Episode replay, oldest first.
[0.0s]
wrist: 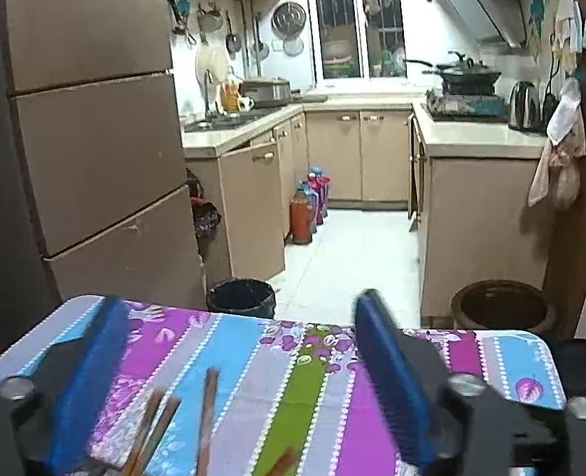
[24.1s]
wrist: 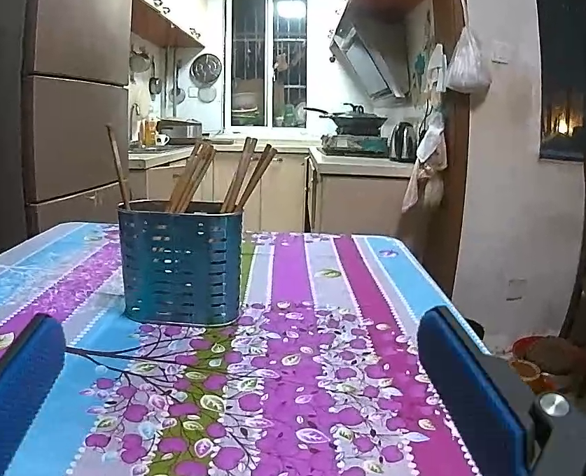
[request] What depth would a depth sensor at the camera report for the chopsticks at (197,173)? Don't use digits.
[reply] fifty-three centimetres
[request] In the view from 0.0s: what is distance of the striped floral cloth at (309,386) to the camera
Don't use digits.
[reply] fifty centimetres
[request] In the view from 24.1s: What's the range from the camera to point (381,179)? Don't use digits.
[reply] one hundred eighty-nine centimetres
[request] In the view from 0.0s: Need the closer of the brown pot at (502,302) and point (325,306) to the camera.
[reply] the brown pot at (502,302)
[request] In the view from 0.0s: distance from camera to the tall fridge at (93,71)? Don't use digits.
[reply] eighty-five centimetres
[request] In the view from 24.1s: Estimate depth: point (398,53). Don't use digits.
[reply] two hundred thirty-two centimetres
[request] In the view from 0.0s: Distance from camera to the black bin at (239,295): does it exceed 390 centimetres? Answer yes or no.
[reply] no
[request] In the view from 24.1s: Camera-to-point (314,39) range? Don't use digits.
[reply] three hundred fifty-nine centimetres
